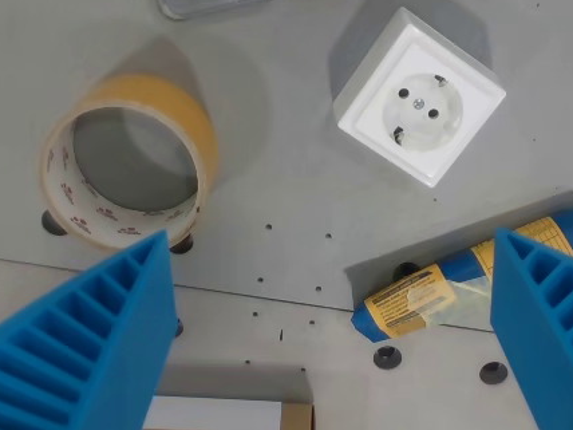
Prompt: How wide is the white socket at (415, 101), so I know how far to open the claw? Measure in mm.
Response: About 70 mm across.

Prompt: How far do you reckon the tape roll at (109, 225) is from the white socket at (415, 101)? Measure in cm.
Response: The distance is about 18 cm.

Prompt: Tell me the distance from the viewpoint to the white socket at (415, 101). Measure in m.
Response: About 0.41 m.

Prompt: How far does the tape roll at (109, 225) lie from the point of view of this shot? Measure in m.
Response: Roughly 0.45 m from the viewpoint.

